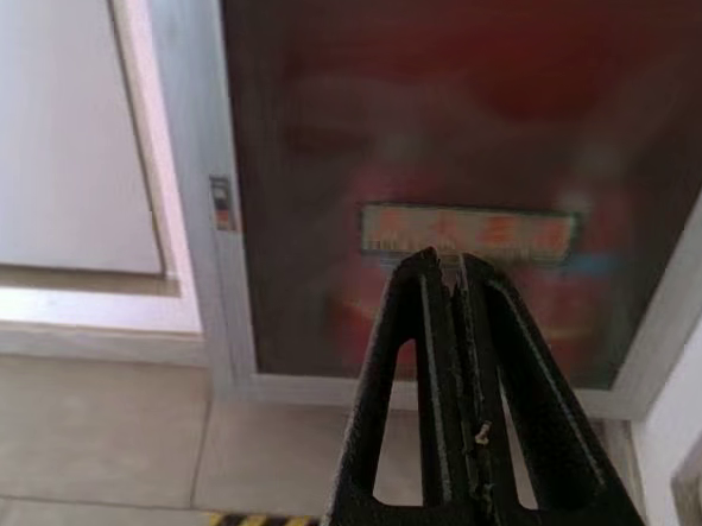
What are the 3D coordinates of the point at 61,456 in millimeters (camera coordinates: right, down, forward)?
(-495, 331, 1326)

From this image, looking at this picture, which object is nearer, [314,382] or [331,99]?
[331,99]

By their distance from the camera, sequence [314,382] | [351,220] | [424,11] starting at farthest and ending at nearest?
[314,382] > [351,220] > [424,11]

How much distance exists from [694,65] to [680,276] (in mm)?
305

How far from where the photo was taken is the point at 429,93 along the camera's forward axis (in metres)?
0.84

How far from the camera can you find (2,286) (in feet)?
4.48

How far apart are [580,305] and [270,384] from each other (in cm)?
48.6

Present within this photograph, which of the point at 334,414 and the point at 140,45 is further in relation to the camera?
the point at 334,414

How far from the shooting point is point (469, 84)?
0.83 m

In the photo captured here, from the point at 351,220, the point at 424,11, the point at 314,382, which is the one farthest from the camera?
the point at 314,382

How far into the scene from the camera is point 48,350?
146.3 centimetres

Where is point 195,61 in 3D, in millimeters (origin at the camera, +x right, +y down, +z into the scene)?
(-162, -212, 825)

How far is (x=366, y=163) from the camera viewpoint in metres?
0.91

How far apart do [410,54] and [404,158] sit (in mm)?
133

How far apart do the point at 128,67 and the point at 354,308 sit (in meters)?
0.45

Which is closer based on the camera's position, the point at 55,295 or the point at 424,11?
the point at 424,11

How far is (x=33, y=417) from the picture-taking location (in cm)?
138.2

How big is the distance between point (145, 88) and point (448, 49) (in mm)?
485

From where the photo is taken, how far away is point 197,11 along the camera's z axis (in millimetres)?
786

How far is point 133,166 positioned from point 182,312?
0.30 meters

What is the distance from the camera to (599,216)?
0.94 metres

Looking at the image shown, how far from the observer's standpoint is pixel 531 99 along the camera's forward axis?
83.6cm

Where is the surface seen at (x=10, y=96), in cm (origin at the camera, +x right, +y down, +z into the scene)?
(-48.7, -23.8, 113.3)
